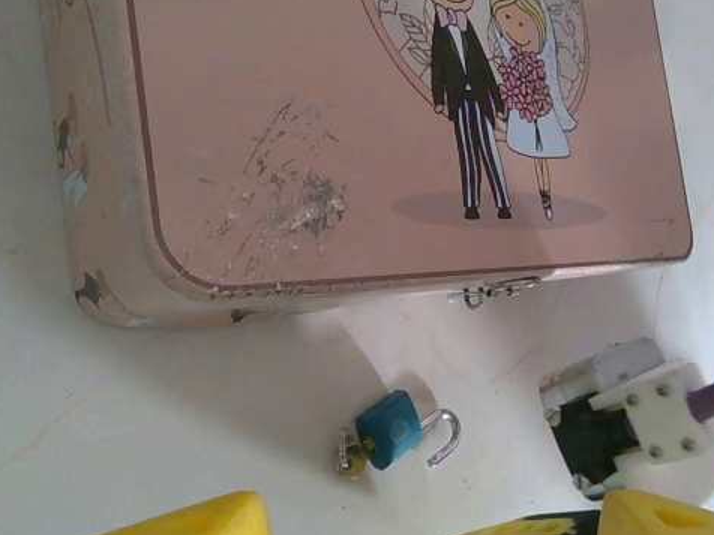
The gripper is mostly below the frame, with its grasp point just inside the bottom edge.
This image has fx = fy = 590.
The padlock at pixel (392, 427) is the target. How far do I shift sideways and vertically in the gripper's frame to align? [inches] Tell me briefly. Shift 0.6 inches to the left and 3.3 inches down.
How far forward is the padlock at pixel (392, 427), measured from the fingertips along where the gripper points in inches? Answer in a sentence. Ignoring sideways offset, the padlock at pixel (392, 427) is ahead of the fingertips along the tool axis by 4.9 inches.
